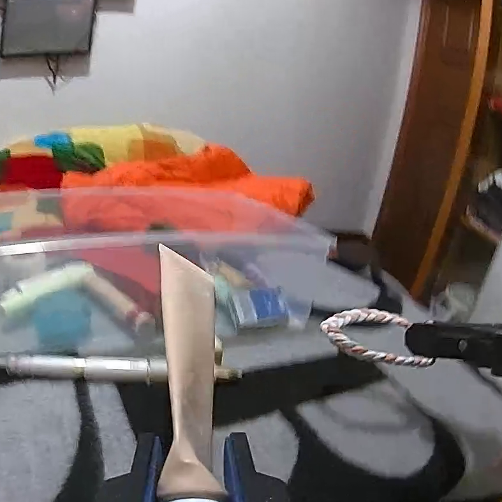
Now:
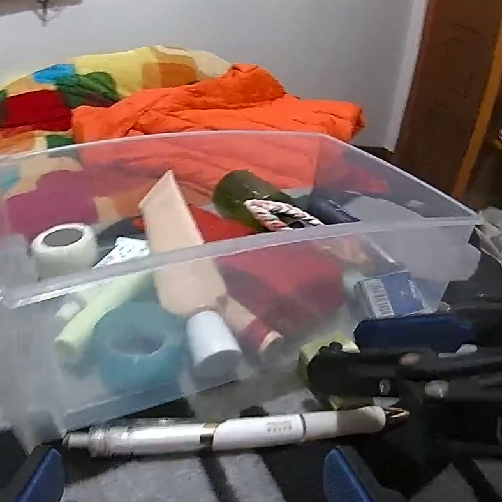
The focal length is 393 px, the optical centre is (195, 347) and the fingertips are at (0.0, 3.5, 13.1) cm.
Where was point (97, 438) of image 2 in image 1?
[11, 360]
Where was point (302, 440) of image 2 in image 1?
[148, 379]
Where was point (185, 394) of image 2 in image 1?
[79, 350]
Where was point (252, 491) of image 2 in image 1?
[103, 404]
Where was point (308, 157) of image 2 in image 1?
[223, 213]
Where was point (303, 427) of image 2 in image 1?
[147, 369]
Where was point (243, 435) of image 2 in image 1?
[104, 369]
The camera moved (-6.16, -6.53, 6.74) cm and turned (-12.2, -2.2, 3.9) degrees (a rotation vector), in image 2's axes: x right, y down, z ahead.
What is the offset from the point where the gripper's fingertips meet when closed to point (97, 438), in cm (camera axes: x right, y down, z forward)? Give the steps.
Match in image 1: (11, 360)
Lens distortion: large, but it mostly cancels out here
Without the rotation = (11, 360) rotated by (12.2, 2.2, -3.9) degrees = (25, 288)
Shift in y = 288 - 438 = -150 px
Pixels from centre = 288 - 347 = -59 px
Depth = (focal length * move down - pixels from centre * move ahead) / shift = (393 * (-6.53) - (-59) * 6.74) / (-150) = (-2566.29 - (-397.66)) / (-150) = -2168.63 / (-150) = 14.5 cm
Right of the camera: about -3.7 cm
Down from the camera: about 3.5 cm
From the fingertips = (right, down, depth) - fingertips = (-3.7, 3.5, 14.5) - (0.0, 3.5, 13.1) = (-3.7, 0.0, 1.4) cm
Between the fingers? maybe
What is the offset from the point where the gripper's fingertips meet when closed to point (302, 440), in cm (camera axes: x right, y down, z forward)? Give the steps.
Match in image 1: (148, 379)
Lens distortion: small
Without the rotation = (148, 379) rotated by (12.2, 2.2, -3.9) degrees = (163, 298)
Shift in y = 298 - 440 = -142 px
Pixels from centre = 298 - 347 = -49 px
Depth = (focal length * move down - pixels from centre * move ahead) / shift = (393 * (-6.53) - (-49) * 6.74) / (-142) = (-2566.29 - (-330.26)) / (-142) = -2236.03 / (-142) = 15.7 cm
Right of the camera: about 4.5 cm
Down from the camera: about 3.9 cm
From the fingertips = (right, down, depth) - fingertips = (4.5, 3.9, 15.7) - (0.0, 3.5, 13.1) = (4.5, 0.4, 2.6) cm
Between the fingers? no
